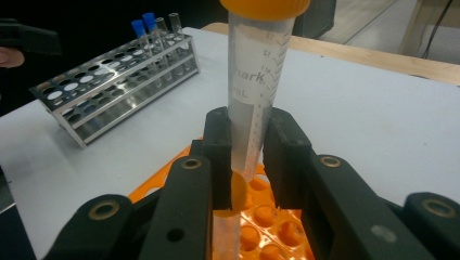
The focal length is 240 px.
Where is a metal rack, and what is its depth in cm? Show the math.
Location: (94, 94)
Opposite edges: (56, 118), (194, 49)
Size in pixels = √((194 - 56)² + (118 - 49)²) = 154 px
Real size ≈ 24.3 cm
Depth = focal length × real size / size in pixels = 240 × 24.3 / 154 = 37.9 cm
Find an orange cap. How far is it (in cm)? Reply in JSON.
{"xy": [260, 13], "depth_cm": 5.7}
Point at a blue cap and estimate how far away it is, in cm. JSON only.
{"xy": [138, 24], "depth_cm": 34.5}
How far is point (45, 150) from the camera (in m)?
0.356
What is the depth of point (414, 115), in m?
0.298
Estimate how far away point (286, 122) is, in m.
0.092
